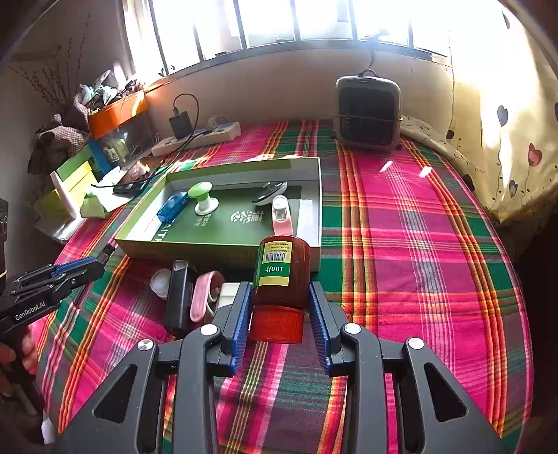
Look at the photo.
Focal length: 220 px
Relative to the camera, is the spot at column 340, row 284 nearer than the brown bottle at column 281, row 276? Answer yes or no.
No.
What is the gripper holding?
An upside-down brown bottle
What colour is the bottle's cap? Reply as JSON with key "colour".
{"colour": "red"}
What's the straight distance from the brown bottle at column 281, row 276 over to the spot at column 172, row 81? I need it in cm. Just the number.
70.7
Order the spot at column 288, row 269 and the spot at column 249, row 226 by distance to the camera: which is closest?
spot at column 288, row 269
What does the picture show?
A robot gripper holds a bottle upside down over a table with a colourful plaid cloth, where a tray and various small items sit near a window.
